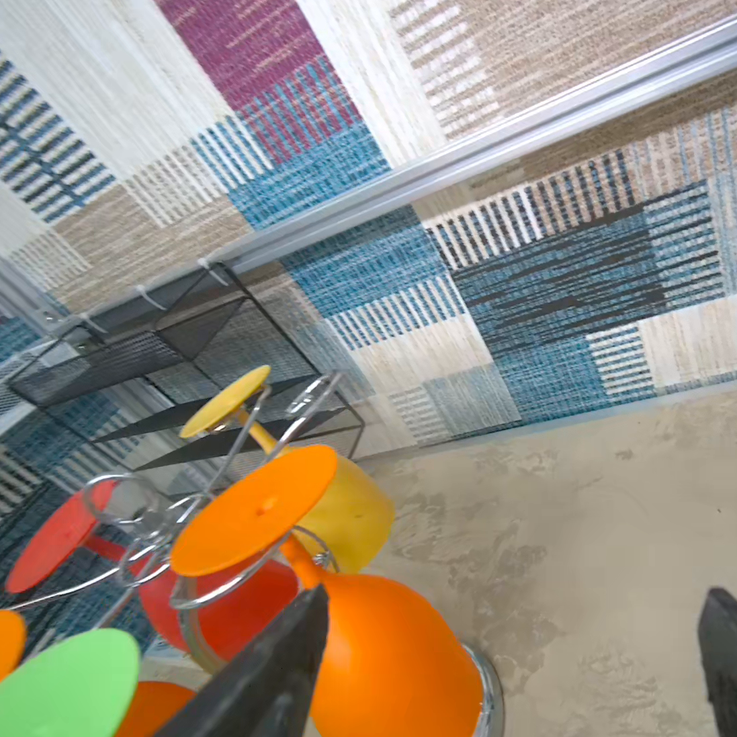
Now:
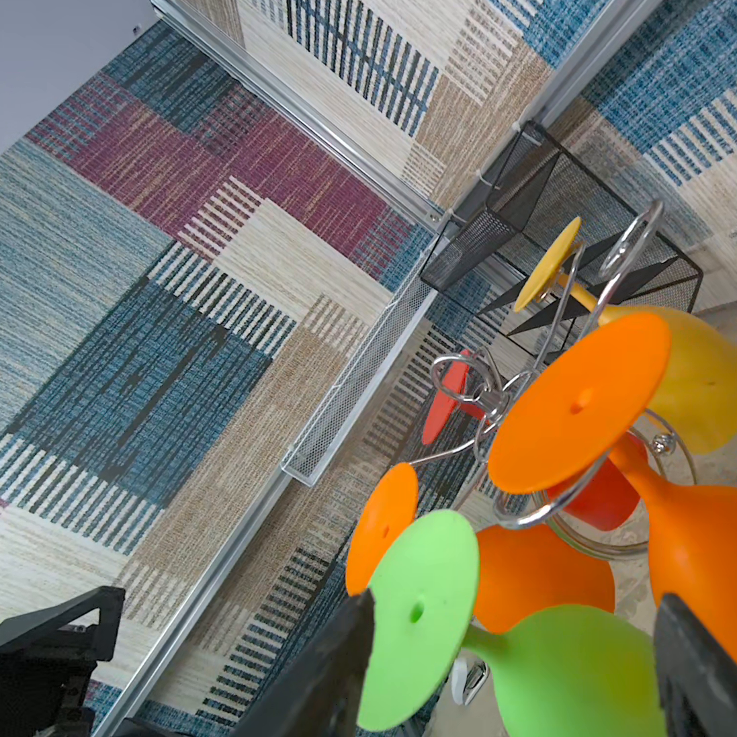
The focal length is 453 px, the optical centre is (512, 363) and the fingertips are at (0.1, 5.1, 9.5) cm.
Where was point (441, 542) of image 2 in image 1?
[80, 665]
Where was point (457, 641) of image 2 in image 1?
out of view
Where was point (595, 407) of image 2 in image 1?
[276, 511]
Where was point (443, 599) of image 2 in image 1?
[82, 718]
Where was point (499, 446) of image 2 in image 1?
[186, 539]
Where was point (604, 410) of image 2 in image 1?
[284, 513]
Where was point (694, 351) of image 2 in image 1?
[349, 488]
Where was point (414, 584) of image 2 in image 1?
[28, 722]
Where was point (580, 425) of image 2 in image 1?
[263, 524]
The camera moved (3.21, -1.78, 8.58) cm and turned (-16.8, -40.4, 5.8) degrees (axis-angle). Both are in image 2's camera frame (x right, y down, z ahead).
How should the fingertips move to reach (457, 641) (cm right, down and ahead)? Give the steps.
In image 1: out of view, so can't triangulate
Depth ≈ 15.5 cm
Right of the camera ≈ -1.9 cm
Down from the camera ≈ 8.9 cm
From the fingertips = (right, down, depth) − fingertips = (-1.9, 8.9, 15.5) − (0.1, 5.1, 9.5) = (-2.0, 3.8, 6.0) cm
Between the fingers? no
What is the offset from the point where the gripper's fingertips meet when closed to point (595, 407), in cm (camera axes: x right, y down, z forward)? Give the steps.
In image 1: (276, 511)
Lens distortion: small, but non-square pixels can throw off triangulation
Depth ≈ 14.6 cm
Right of the camera = (x − centre x) × depth ÷ focal length = (595 − 512) × 14.6 ÷ 453 = 2.7 cm
Down from the camera = (y − centre y) × depth ÷ focal length = (407 − 363) × 14.6 ÷ 453 = 1.4 cm
From the fingertips = (right, down, depth) − fingertips = (2.7, 1.4, 14.6) − (0.1, 5.1, 9.5) = (2.6, -3.7, 5.1) cm
Between the fingers? no
